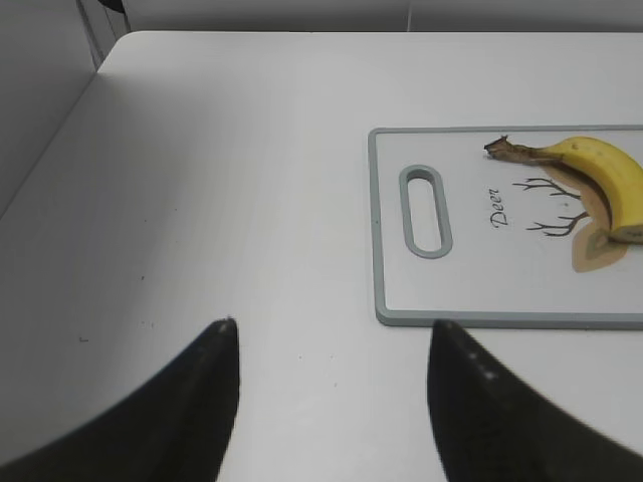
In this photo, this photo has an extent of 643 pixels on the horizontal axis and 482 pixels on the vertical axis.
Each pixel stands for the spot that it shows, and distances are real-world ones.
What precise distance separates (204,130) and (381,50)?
9.84 inches

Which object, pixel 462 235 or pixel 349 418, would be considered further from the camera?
pixel 462 235

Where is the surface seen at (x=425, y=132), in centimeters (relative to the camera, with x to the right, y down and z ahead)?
(10.5, -9.6, 51.2)

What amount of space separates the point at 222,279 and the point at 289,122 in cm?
21.0

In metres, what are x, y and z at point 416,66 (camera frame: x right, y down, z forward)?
(0.111, -0.191, 0.599)

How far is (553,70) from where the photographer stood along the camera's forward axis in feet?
1.913

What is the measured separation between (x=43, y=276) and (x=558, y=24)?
70.2 cm

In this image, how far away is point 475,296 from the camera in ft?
1.263

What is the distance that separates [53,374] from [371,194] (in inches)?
11.57

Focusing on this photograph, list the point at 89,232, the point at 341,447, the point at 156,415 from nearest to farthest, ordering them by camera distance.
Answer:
the point at 156,415 < the point at 341,447 < the point at 89,232

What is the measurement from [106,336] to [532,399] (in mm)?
361

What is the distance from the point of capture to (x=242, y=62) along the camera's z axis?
61.8 centimetres

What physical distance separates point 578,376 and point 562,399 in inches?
0.90

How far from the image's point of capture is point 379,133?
51.5 cm

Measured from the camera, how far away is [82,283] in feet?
1.349

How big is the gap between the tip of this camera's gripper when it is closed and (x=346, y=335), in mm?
258

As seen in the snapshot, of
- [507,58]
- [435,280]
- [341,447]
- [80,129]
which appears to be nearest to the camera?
[341,447]

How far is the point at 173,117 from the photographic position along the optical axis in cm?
55.0

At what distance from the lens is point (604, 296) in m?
0.381

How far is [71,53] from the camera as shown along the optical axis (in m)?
0.562

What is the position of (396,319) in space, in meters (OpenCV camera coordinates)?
(0.054, 0.072, 0.374)

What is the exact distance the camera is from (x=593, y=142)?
45.0 centimetres

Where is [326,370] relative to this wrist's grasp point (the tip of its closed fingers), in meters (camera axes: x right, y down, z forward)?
(-0.001, 0.072, 0.235)

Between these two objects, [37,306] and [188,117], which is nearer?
[37,306]

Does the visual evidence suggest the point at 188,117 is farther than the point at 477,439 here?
Yes

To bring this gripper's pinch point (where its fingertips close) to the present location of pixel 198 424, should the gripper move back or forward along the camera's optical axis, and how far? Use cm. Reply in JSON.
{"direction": "back", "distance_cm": 3.1}

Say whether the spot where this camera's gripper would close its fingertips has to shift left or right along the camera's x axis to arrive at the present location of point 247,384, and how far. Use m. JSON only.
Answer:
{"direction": "left", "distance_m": 0.057}
